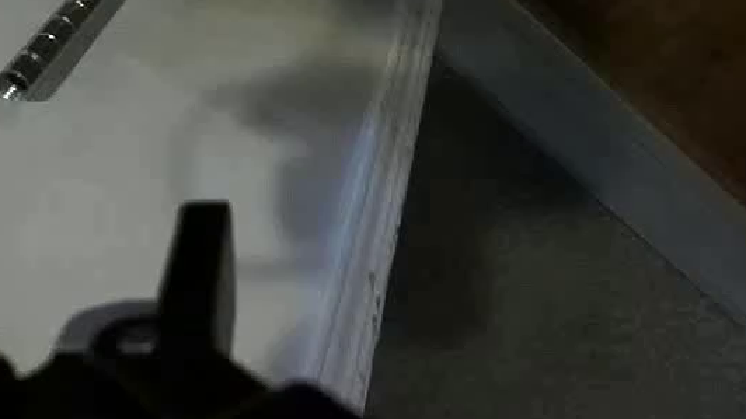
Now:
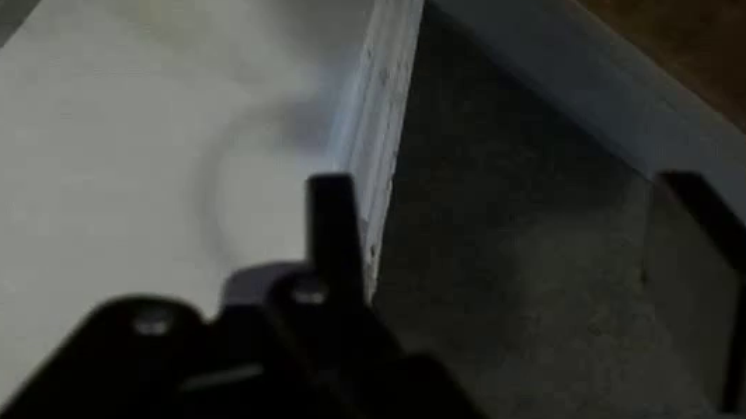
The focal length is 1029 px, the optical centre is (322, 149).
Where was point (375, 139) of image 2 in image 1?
[383, 191]
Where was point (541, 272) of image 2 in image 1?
[525, 310]
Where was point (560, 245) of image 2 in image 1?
[544, 285]
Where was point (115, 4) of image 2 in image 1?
[152, 55]
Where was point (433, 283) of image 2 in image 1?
[420, 315]
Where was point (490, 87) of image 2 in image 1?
[486, 127]
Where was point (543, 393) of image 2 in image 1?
out of view
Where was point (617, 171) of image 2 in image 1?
[603, 216]
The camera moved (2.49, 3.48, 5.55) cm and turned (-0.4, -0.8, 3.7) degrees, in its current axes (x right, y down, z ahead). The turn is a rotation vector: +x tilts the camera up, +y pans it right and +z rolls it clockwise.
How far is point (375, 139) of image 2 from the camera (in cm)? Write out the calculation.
Same point in image 1: (383, 191)
Lens distortion: small
With the camera's turn undone = (383, 191) rotated by (0.4, 0.8, -3.7) degrees = (400, 179)
Shift in y = 179 - 139 = 40 px
Pixels from centre = 179 - 149 = 30 px
Depth = (focal length × move down - pixels from centre × move ahead) / shift = (1029 × 3.48 - 30 × 5.55) / 40 = (3580.92 - 166.5) / 40 = 3414.42 / 40 = 85.4 cm
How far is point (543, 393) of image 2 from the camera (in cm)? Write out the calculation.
Same point in image 1: out of view, so can't triangulate
Depth ≈ 161.4 cm
